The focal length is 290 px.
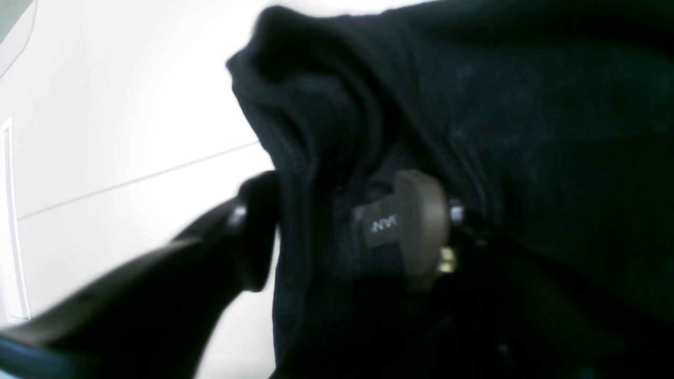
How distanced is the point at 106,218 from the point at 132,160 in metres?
0.057

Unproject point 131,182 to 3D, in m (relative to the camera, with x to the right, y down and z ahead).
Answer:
(-0.158, -0.008, 0.212)

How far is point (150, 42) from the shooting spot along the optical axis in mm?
196

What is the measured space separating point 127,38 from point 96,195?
0.409ft

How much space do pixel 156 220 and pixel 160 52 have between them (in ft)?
0.382

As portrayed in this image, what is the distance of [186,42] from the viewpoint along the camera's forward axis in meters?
0.183

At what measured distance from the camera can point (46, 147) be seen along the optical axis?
0.846ft

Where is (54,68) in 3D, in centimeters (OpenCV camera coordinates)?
(-25.6, -11.0, 24.8)

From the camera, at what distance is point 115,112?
21.6 centimetres

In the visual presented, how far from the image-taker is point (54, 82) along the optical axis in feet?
0.818

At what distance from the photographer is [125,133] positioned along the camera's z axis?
21.2 cm

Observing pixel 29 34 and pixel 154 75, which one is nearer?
pixel 154 75

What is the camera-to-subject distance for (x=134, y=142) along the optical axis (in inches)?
8.23

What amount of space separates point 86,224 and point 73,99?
10.6cm

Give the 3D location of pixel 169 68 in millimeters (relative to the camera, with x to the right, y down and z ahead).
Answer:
(-116, -83, 190)

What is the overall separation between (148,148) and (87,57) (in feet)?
0.348

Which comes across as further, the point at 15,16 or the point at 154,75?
the point at 15,16

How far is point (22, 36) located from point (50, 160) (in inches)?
5.64

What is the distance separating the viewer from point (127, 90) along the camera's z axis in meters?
0.209

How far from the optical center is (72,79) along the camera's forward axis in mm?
237
